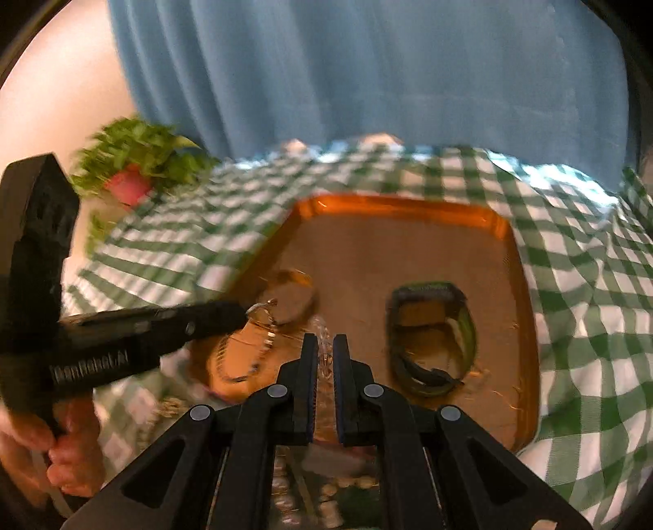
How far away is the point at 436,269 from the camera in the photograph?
20.6 centimetres

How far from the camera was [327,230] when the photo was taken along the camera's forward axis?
0.919 ft

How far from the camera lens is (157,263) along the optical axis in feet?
1.061

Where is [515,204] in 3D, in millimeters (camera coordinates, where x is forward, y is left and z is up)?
(242, -241, 92)

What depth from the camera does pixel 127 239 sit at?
1.460ft

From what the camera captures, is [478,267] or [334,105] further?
[334,105]

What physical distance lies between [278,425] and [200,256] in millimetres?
274

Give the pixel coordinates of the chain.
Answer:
(261, 347)

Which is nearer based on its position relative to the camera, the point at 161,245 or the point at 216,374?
the point at 216,374

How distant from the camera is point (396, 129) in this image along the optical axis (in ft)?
1.329

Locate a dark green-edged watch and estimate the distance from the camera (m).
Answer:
(433, 338), 0.160 m

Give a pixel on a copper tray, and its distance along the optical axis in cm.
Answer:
(408,204), 26.7 cm

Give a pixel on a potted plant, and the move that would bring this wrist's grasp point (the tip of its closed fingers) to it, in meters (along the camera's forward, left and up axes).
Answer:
(135, 179), offset (0.340, 0.490, 0.285)

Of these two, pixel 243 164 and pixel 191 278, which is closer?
pixel 191 278

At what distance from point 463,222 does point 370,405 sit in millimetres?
240

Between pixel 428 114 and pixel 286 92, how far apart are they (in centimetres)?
30.4

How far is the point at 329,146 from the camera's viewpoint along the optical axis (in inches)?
18.80

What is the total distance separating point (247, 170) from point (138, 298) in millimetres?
382

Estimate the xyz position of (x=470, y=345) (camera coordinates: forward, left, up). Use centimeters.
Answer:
(12.8, -8.6, -4.1)

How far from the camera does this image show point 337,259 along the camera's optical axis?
242 mm

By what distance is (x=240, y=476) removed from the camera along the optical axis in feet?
0.141

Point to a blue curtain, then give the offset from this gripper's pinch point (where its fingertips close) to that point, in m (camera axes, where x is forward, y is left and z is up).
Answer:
[367, 69], offset (0.220, -0.078, 0.428)

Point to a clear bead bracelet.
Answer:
(323, 330)
